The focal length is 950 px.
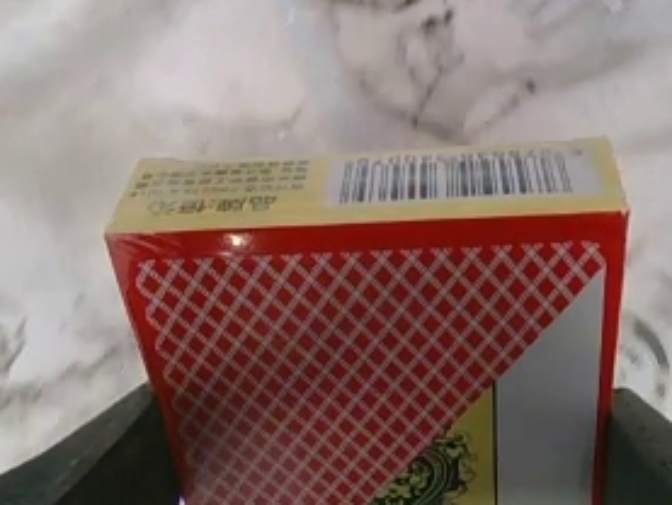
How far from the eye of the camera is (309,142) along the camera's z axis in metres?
0.210

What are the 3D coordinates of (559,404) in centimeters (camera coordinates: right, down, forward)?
(3.0, 2.1, 12.6)

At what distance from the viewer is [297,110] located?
20.7 cm

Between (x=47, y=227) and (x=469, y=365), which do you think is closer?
(x=469, y=365)

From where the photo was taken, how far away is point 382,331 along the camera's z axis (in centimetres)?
12.3

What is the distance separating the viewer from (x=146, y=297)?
0.124 meters

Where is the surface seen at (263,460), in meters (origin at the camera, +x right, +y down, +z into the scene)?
(-0.010, 0.030, 0.138)

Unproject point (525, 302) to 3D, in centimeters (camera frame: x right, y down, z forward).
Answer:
(2.4, 0.6, 11.8)

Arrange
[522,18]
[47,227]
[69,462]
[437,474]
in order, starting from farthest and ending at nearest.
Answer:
1. [47,227]
2. [522,18]
3. [437,474]
4. [69,462]

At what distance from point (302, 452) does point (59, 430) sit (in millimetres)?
134

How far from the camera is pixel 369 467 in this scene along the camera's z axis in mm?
136

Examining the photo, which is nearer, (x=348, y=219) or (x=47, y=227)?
(x=348, y=219)

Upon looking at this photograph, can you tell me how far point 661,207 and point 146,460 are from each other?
13.7 cm

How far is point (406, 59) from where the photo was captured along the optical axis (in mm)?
200

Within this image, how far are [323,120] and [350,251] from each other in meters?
0.095

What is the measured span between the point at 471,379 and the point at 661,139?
10.5cm

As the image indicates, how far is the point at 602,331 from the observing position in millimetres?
120

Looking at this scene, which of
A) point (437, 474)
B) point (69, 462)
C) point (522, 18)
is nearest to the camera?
point (69, 462)

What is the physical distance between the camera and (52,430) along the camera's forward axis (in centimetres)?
25.2

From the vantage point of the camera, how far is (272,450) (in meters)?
0.137

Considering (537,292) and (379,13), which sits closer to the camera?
(537,292)

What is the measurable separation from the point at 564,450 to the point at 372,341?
32mm
